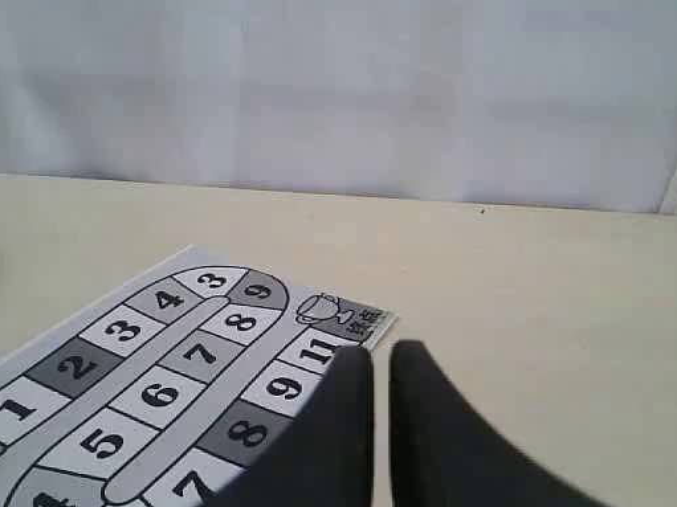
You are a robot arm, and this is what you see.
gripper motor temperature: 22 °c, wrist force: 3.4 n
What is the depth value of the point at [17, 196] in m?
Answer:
0.682
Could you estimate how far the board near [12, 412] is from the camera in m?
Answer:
0.410
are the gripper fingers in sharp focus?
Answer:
no, they're blurry
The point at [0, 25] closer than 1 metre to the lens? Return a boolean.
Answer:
true
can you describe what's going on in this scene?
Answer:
a flat game sheet with a winding track of numbered grey and white spaces lies on a pale tabletop. two dark gripper fingers poke in from the bottom, and there's a plain whitish backdrop behind the table.
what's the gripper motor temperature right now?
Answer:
the gripper motor is at 22 °c.
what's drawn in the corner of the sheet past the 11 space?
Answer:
a trophy cup
